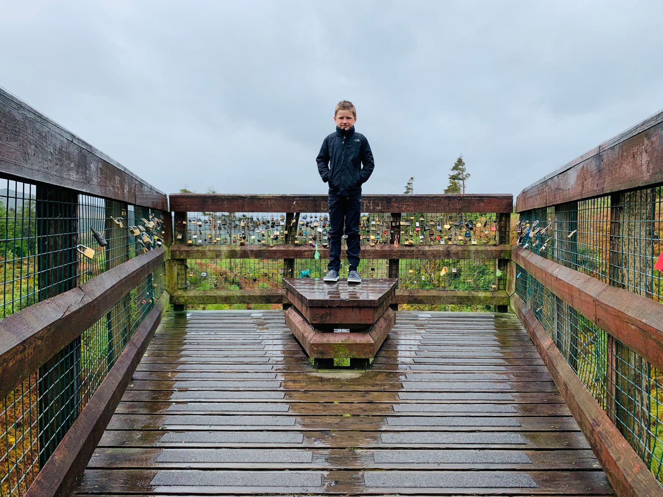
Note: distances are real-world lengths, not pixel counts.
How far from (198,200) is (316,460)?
11.5 ft

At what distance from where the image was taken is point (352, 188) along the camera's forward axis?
4.02 meters

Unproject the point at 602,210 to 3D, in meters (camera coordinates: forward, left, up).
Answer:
(2.41, -1.40, 0.20)

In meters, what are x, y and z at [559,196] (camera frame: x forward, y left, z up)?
(3.07, -1.50, 0.34)

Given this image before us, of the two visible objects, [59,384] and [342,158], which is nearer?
[59,384]

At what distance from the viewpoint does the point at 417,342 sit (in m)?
3.92

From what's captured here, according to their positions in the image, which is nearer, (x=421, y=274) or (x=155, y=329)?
(x=155, y=329)

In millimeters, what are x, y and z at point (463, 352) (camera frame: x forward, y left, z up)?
(3678, -1043, -823)

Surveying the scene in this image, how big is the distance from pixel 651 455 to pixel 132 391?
9.00 feet

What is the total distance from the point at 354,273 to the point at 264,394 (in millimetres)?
1639

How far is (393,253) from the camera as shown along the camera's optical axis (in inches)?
198

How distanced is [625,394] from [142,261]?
3.21 meters

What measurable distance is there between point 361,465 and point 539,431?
102 cm

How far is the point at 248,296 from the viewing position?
5055mm

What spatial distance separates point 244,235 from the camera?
5.12 m

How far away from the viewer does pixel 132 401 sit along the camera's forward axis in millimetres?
2803

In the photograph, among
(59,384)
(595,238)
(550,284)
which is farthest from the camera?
(550,284)

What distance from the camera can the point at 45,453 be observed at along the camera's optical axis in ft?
6.28

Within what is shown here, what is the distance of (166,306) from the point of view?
4.95 m

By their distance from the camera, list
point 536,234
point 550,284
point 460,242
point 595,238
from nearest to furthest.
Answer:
point 595,238, point 550,284, point 536,234, point 460,242

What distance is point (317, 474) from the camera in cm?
205

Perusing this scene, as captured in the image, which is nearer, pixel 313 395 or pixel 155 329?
pixel 313 395

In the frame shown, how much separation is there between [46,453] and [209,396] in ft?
3.37
